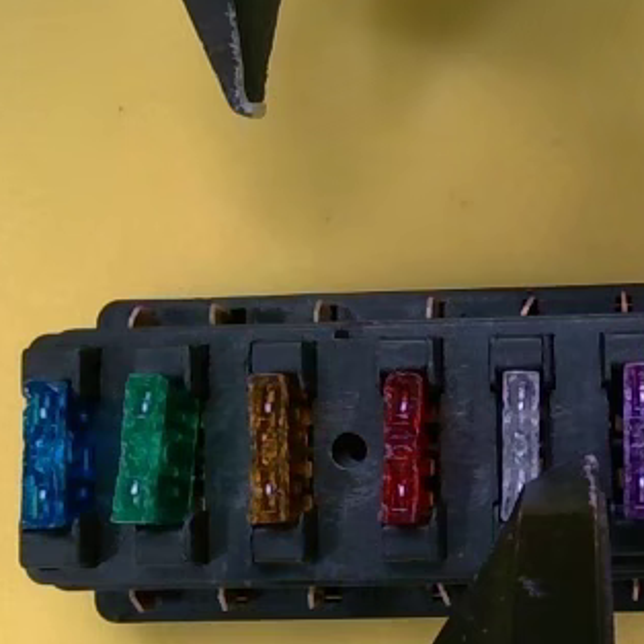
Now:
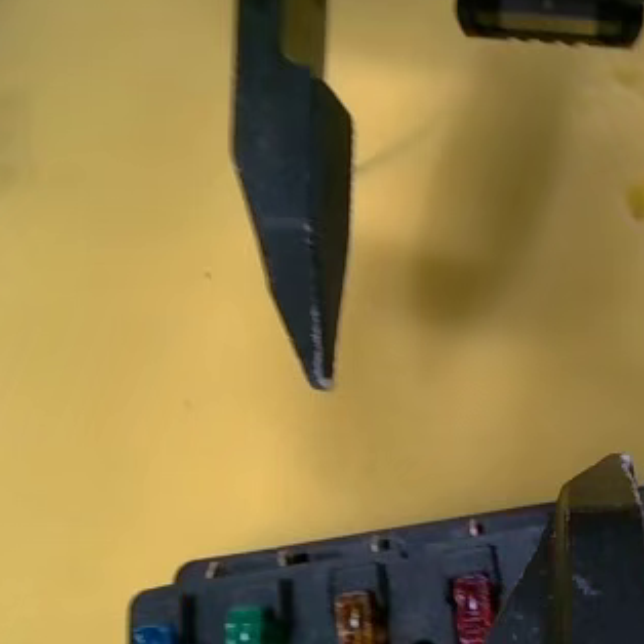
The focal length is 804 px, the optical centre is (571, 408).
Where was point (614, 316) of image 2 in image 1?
[626, 61]
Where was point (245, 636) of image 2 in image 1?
[145, 407]
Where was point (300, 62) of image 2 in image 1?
out of view
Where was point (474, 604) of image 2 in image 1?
[405, 405]
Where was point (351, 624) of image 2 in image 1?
[265, 409]
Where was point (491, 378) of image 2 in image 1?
[465, 123]
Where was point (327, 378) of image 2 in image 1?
[253, 101]
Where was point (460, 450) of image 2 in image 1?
[419, 208]
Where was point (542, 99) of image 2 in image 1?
out of view
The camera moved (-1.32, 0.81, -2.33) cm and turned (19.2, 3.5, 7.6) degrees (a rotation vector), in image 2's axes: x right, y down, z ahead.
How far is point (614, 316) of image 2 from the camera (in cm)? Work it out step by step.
Match in image 1: (626, 61)
Lens distortion: small
Without the rotation = (626, 61) rotated by (-19.2, -3.5, -7.6) degrees = (549, 349)
Parallax in x = 549 - 614 = -65 px
Pixels from centre = 549 - 571 = -22 px
Depth = (focal length * move right - pixels from centre * move ahead) / parallax = (804 * (-1.32) - (-22) * (-2.33)) / (-65) = (-1061.28 - 51.26) / (-65) = -1112.54 / (-65) = 17.1 cm
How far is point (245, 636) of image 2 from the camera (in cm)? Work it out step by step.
Match in image 1: (145, 407)
Lens distortion: small
Without the rotation = (145, 407) rotated by (-19.2, -3.5, -7.6) degrees = (69, 760)
Parallax in x = 69 - 245 = -176 px
Pixels from centre = 69 - 571 = -502 px
Depth = (focal length * move right - pixels from centre * move ahead) / parallax = (804 * (-1.32) - (-502) * (-2.33)) / (-176) = (-1061.28 - 1169.66) / (-176) = -2230.94 / (-176) = 12.7 cm
